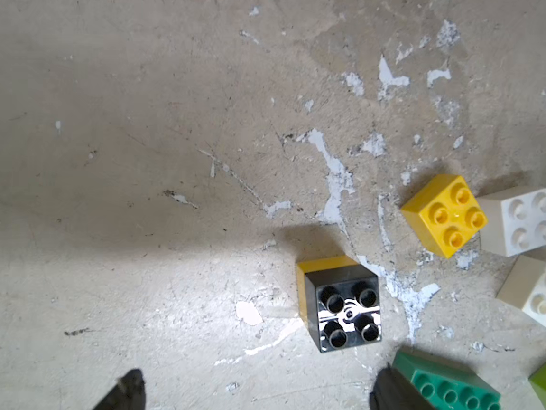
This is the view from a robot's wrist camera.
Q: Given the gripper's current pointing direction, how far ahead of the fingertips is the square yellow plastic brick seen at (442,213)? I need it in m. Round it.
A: about 0.09 m
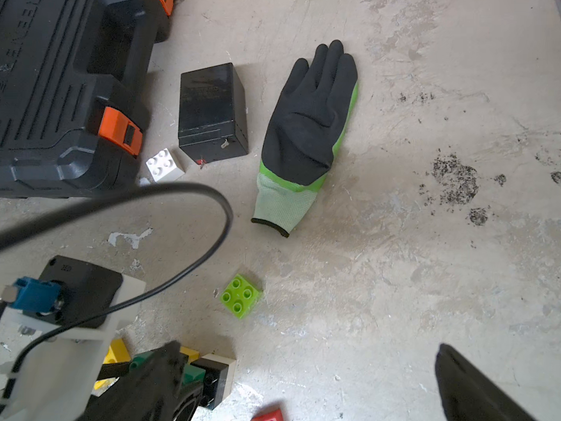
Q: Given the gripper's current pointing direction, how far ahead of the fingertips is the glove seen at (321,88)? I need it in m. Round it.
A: about 0.30 m
